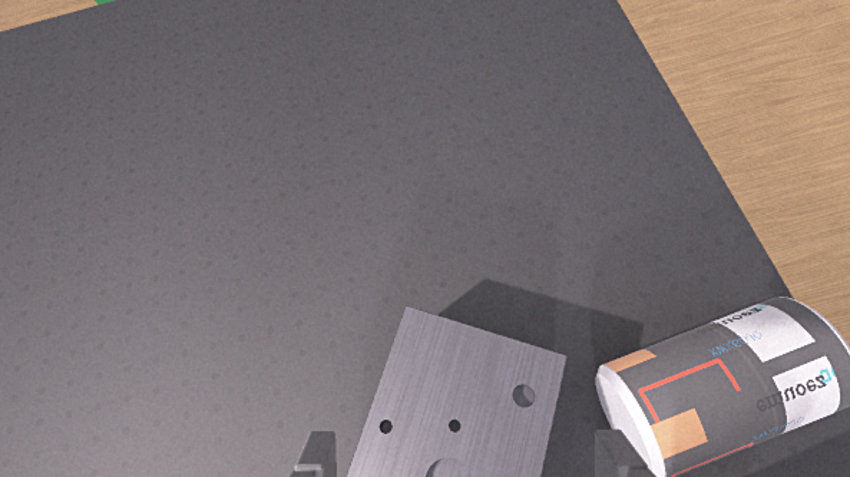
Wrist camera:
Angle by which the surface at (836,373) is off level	25 degrees
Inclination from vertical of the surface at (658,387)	72 degrees
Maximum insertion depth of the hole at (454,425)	0.9 centimeters
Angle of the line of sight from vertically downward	23 degrees
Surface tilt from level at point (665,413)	4 degrees
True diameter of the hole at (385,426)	0.7 centimeters
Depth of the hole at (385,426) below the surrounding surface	0.9 centimeters
